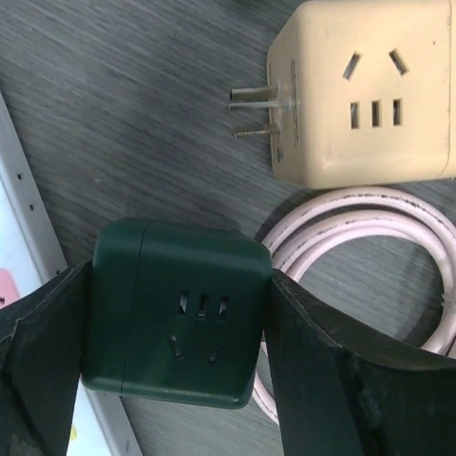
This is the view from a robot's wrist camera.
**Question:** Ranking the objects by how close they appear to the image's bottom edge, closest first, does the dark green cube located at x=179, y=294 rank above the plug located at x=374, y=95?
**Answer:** yes

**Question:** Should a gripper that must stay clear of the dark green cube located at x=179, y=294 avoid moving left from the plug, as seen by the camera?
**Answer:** yes

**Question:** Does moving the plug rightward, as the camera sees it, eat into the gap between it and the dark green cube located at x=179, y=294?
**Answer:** no

